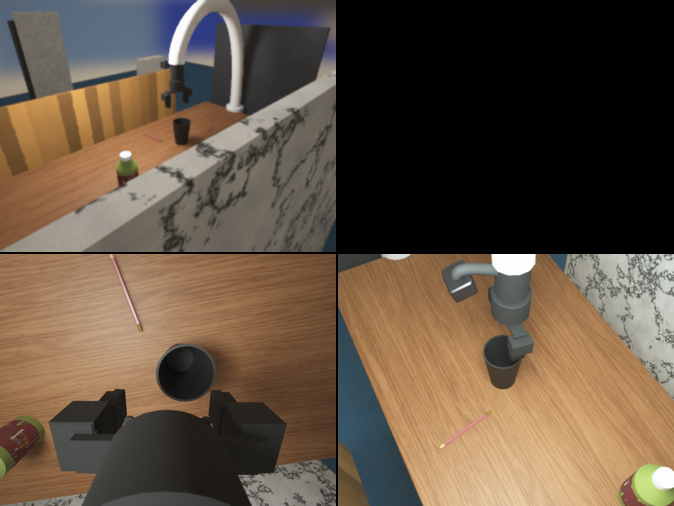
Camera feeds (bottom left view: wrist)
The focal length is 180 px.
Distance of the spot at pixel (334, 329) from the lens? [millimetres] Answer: 294 millimetres.
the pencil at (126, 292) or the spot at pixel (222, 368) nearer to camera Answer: The pencil at (126, 292).
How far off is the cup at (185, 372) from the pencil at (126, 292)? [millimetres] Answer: 156 millimetres.
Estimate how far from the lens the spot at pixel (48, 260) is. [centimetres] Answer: 25.8 centimetres.
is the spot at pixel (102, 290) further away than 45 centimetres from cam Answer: Nope.
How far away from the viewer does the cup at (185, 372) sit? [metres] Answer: 0.300 metres.
